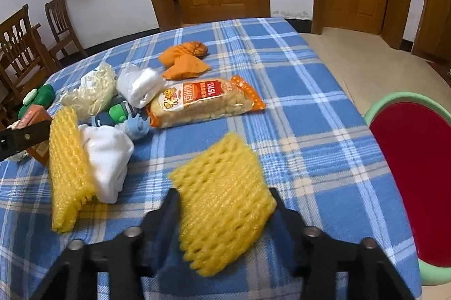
The overall length of the snack bag seen at 208,98 works out to 9.8 centimeters.
From the camera's viewpoint, the farther of the orange cloth seen at 197,49 and the white cloth seen at 138,84 is the orange cloth.
The snack bag seen at 208,98 has a depth from the camera of 16.6 centimeters.
